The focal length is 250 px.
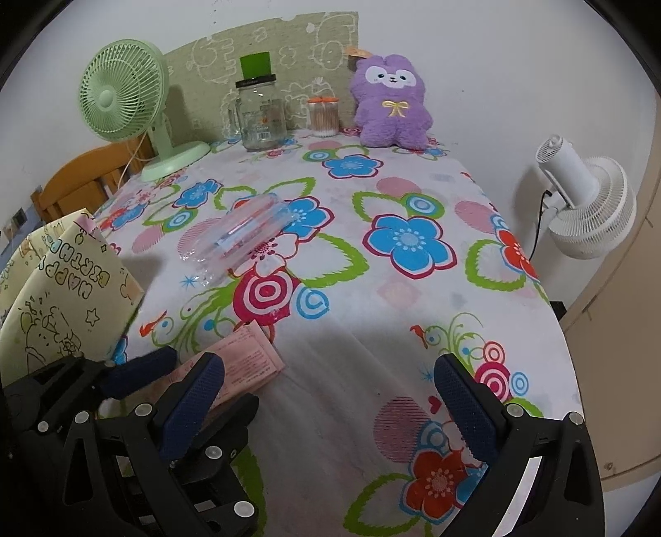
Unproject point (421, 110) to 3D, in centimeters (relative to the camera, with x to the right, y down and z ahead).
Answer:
(15.7, -29.1, 33.7)

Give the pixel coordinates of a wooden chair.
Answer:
[83, 177]

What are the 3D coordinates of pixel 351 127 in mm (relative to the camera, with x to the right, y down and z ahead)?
(50, -339, 477)

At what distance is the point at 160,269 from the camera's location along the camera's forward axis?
0.682 ft

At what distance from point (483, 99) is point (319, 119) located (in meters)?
0.378

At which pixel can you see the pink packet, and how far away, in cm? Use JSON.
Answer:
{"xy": [247, 364], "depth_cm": 13.6}

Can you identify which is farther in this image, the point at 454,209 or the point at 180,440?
the point at 454,209

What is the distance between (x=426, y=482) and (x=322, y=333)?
10.8cm

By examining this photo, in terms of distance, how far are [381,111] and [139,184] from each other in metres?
0.494

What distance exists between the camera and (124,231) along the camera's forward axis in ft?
0.897

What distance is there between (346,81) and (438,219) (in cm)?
40.2

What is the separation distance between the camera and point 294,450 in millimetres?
109

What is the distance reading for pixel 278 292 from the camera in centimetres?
18.0

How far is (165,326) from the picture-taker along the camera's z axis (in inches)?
6.46

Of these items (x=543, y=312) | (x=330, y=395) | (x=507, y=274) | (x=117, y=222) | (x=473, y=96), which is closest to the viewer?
(x=330, y=395)

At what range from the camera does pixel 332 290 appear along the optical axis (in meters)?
0.178

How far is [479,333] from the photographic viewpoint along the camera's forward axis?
0.145 metres

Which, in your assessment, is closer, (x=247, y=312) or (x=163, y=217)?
(x=247, y=312)

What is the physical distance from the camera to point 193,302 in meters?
0.178
